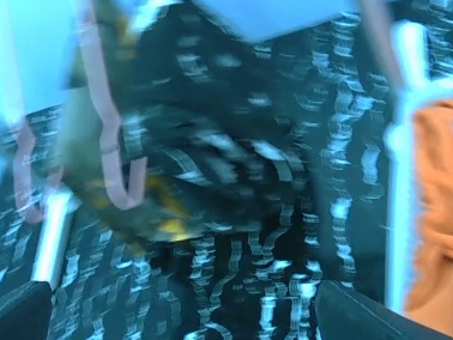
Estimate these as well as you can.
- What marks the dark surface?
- Pale, blurry streaks and squiggles
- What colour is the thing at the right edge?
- The thing at the right edge is orange.
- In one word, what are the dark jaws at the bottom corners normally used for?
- Gripping
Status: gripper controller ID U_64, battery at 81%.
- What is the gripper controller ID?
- The gripper controller ID is U_64.
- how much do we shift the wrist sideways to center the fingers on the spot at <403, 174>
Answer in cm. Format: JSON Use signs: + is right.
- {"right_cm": 20.6}
